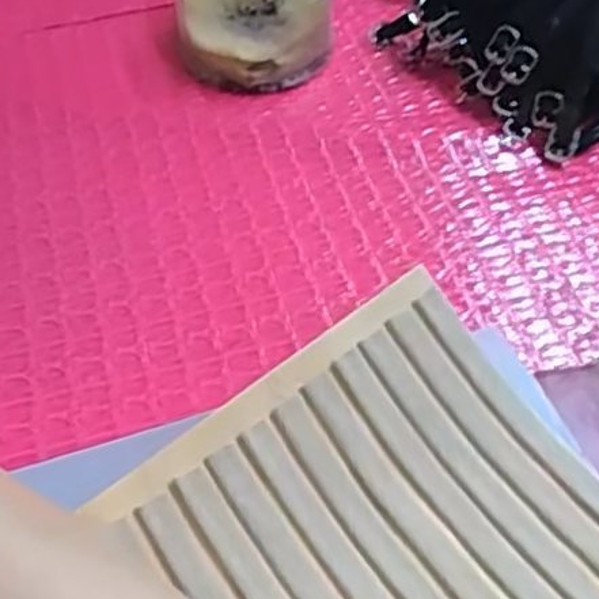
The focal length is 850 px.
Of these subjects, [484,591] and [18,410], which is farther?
[18,410]

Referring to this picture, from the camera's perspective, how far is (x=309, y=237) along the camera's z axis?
16.62 inches

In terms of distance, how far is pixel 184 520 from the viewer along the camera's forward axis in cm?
26.8

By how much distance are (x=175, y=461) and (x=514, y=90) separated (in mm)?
300

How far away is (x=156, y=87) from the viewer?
49.5 cm

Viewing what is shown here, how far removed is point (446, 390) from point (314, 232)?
0.14 meters

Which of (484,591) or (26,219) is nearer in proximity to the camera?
(484,591)

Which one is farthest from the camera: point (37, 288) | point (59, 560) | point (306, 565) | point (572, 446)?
point (37, 288)

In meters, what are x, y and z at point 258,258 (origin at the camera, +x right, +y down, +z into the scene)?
(-0.020, -0.020, 0.412)

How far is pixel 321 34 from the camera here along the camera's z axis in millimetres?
508

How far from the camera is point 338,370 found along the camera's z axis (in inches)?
11.55

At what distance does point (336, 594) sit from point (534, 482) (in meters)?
0.08

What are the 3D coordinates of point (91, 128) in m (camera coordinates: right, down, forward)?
(-0.120, -0.099, 0.480)

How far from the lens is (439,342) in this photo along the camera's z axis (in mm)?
308

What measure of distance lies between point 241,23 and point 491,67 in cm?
14.8

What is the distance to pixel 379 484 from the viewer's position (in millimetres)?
284

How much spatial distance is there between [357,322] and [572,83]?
231 millimetres

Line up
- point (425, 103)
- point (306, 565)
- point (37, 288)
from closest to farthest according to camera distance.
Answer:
point (306, 565), point (37, 288), point (425, 103)

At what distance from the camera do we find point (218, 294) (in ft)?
1.31

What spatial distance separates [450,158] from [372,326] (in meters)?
0.19

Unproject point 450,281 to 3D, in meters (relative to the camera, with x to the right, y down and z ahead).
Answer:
(0.071, -0.009, 0.405)

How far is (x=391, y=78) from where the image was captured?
505mm

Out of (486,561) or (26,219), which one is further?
(26,219)
